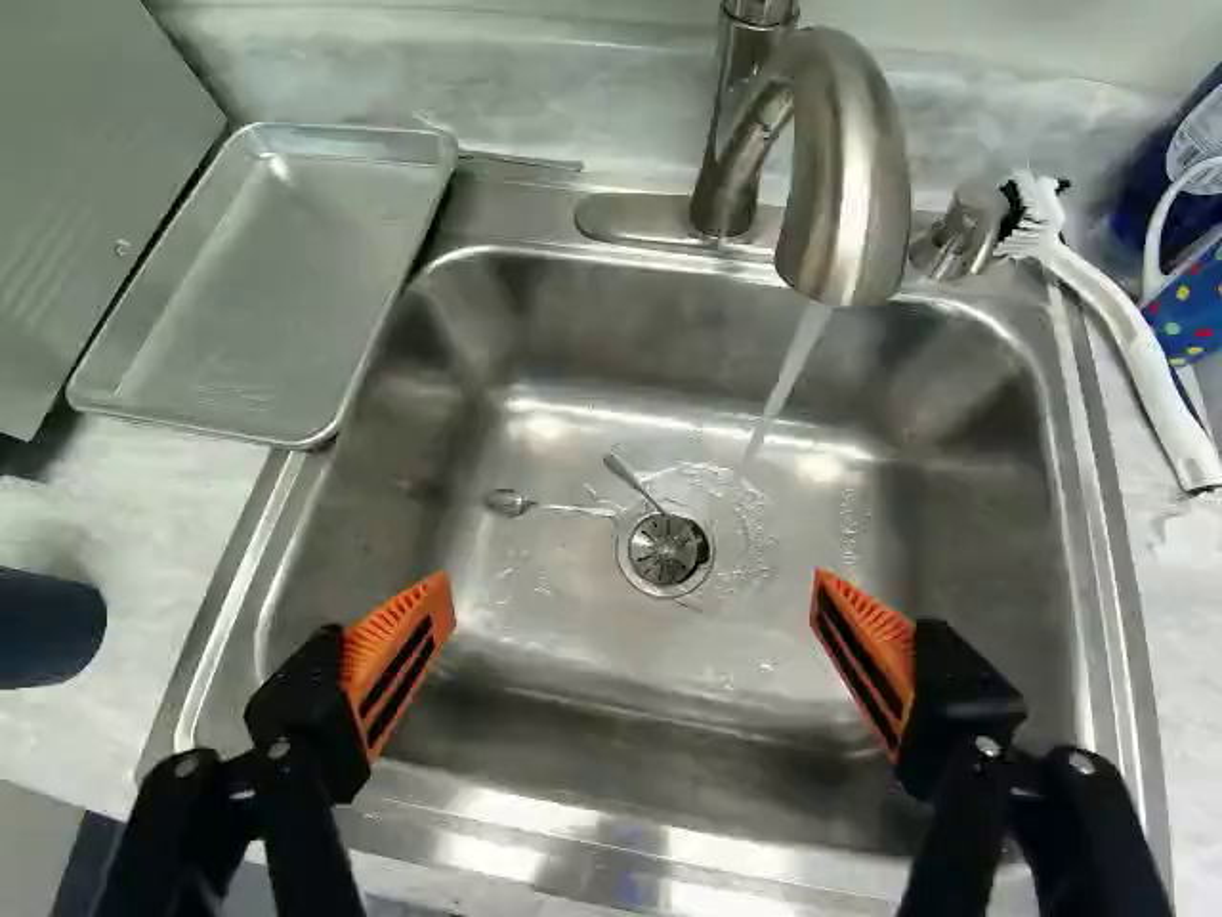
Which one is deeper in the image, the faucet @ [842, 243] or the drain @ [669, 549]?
That's the drain.
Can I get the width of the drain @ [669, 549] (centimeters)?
It measures about 10.7 cm.
